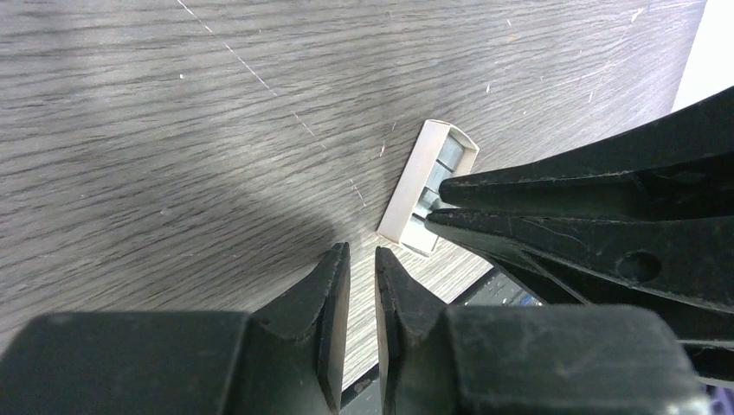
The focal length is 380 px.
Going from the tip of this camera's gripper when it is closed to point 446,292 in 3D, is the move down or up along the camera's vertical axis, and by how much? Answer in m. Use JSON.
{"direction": "down", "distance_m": 0.033}

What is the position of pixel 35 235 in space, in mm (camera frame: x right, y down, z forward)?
(-75, 6, 83)

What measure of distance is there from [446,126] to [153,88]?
10.8 centimetres

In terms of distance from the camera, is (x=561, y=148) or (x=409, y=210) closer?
(x=409, y=210)

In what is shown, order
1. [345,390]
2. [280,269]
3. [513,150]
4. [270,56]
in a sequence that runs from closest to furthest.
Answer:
[270,56] < [280,269] < [345,390] < [513,150]

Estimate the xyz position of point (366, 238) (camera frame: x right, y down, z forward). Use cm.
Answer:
(0.0, 1.2, 16.1)

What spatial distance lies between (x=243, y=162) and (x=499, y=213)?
0.09 meters

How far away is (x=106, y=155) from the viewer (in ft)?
0.29

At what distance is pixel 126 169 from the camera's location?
92 mm

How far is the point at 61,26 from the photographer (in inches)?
2.98

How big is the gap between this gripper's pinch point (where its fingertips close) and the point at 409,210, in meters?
0.03

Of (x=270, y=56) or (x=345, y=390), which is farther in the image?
(x=345, y=390)

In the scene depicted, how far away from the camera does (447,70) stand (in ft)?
0.54

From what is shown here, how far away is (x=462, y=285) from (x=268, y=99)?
0.18 m

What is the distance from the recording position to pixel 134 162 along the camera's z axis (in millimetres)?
92

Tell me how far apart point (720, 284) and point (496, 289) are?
0.21m

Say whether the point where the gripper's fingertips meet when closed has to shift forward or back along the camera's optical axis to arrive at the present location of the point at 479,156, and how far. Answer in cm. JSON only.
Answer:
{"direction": "forward", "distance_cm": 5.5}

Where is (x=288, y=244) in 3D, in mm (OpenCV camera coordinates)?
(-28, 12, 134)

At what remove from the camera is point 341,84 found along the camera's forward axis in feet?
0.42

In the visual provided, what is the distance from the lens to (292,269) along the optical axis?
139mm

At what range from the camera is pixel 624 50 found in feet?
1.04

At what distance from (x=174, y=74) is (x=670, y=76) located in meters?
0.58

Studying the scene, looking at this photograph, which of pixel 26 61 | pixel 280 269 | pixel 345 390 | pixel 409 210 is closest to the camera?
pixel 26 61

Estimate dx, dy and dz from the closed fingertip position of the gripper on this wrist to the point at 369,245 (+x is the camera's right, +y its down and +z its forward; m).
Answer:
(0.003, -0.002, 0.015)

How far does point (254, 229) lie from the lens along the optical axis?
12.2cm

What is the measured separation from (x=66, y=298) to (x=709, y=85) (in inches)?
28.90

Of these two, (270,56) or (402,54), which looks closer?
(270,56)
